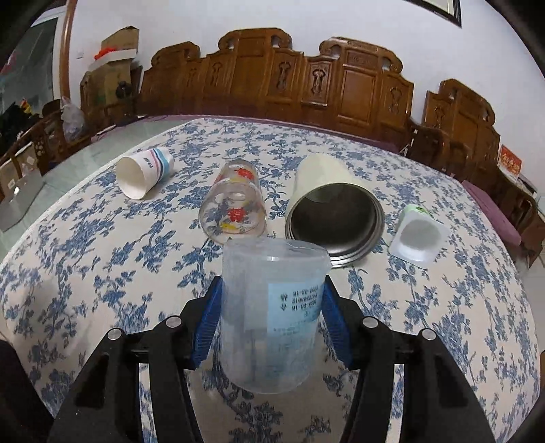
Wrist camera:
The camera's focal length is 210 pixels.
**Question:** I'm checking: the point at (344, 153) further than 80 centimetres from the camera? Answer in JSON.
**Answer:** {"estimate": false}

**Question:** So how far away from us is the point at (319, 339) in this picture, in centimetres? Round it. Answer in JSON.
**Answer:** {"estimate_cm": 15}

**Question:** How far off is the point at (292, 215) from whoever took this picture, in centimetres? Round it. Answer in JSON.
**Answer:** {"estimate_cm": 18}

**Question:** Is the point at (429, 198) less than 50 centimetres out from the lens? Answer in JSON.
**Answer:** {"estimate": true}

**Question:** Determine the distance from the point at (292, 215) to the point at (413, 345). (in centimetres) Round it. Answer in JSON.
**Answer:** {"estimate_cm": 14}

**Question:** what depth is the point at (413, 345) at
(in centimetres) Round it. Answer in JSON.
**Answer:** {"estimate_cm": 6}

